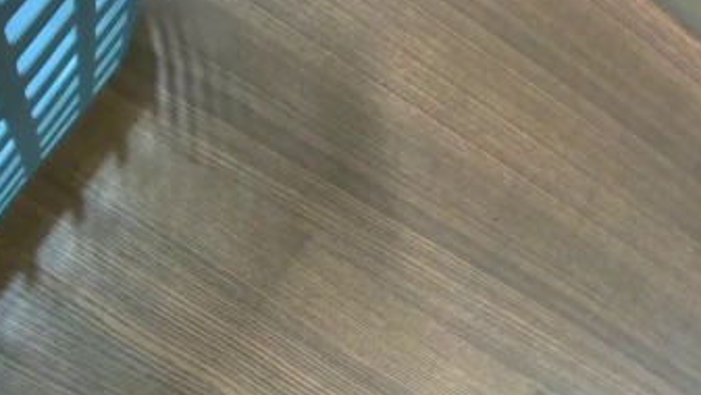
Q1. What's the distance to the spot at pixel (67,190) from the camera position?
1: 27.9 inches
2: 13.5 inches
3: 9.4 inches
4: 19.4 inches
A1. 2

Q2. If I'm looking through this camera, how far away is the spot at pixel (414,65)?
1: 16.3 inches
2: 3.9 inches
3: 8.0 inches
4: 1.9 inches
A2. 1

Q3. What distance separates the spot at pixel (94,159) from the camera?
1: 3.8 inches
2: 9.0 inches
3: 13.7 inches
4: 5.8 inches
A3. 3

Q4. What's the camera's distance to the spot at pixel (113,227)?
1: 35.0 inches
2: 8.4 inches
3: 21.8 inches
4: 13.6 inches
A4. 4

Q5. Estimate how far the spot at pixel (40,42) lies from the spot at pixel (113,227) in the physical scene.
1: 11.3 inches
2: 6.5 inches
A5. 2

